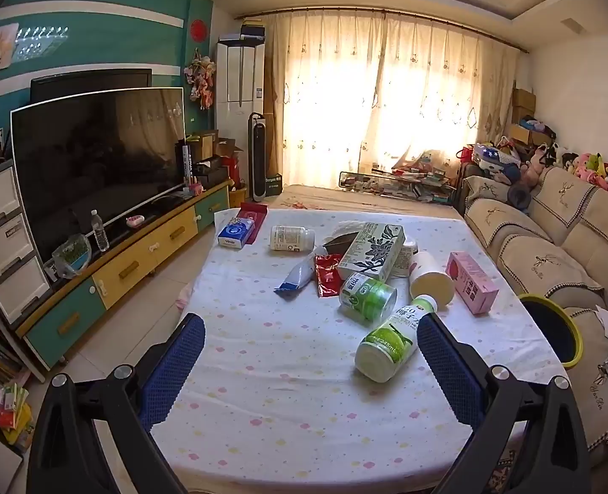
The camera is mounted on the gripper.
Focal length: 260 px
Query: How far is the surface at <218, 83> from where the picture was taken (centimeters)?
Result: About 214.9 cm
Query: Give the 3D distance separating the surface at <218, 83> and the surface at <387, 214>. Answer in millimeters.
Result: About 2428 mm
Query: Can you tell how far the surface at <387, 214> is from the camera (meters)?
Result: About 0.635 m
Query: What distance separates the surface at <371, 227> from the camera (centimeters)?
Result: About 44.4 cm
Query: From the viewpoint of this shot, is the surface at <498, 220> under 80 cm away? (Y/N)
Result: N
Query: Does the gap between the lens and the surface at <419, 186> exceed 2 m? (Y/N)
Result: Y
